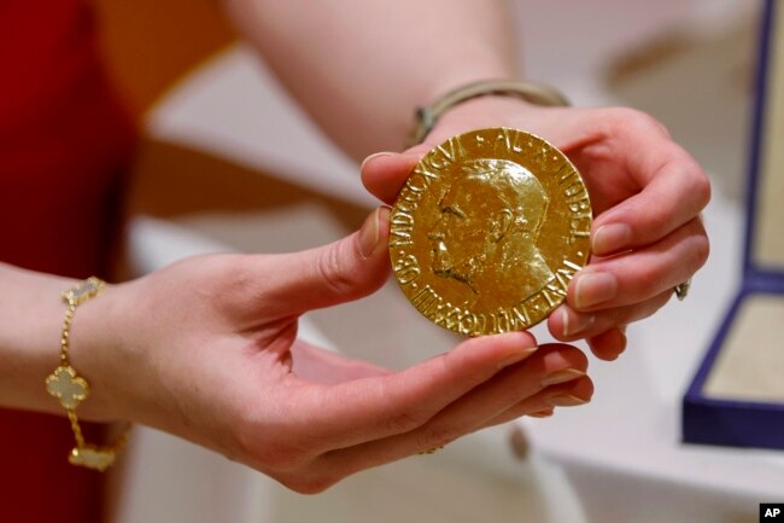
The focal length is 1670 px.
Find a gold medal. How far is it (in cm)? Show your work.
Pixel: (489, 232)
Edges: (428, 317), (551, 145)
Apparent span = √((551 − 428)² + (317 − 145)²) = 211 px
True span ≈ 6.3 cm
Depth = focal length × true span / apparent span = 1670 × 6.3 / 211 = 49.9 cm
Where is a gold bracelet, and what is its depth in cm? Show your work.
Pixel: (80, 385)
Edges: (70, 289), (87, 468)
Apparent span = √((87 − 70)² + (468 − 289)²) = 180 px
True span ≈ 6.2 cm
Depth = focal length × true span / apparent span = 1670 × 6.2 / 180 = 57.5 cm
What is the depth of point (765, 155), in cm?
69.4
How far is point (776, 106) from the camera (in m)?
0.689
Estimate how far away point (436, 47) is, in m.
0.652
